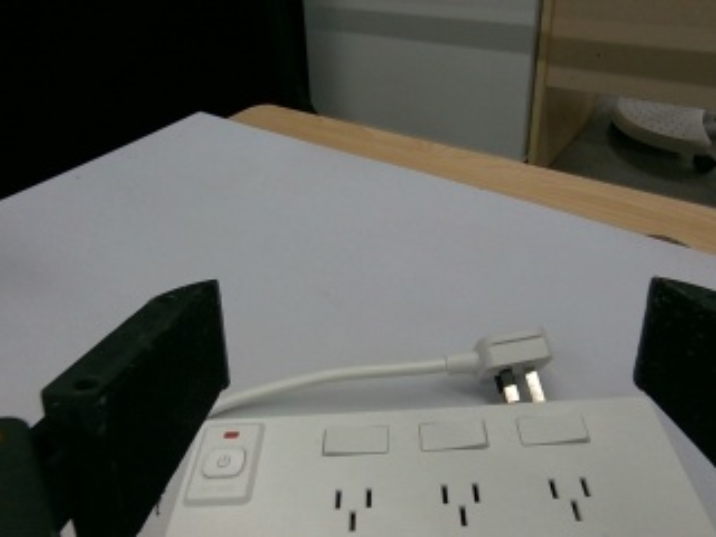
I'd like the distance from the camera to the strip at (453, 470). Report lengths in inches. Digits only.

7.9

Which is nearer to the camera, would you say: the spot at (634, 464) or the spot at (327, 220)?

spot at (634, 464)

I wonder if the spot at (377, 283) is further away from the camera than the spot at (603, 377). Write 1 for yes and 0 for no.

1

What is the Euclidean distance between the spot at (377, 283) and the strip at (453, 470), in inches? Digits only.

6.3

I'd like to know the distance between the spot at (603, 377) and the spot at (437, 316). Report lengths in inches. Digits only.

4.0

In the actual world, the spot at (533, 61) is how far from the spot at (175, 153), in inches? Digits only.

44.3

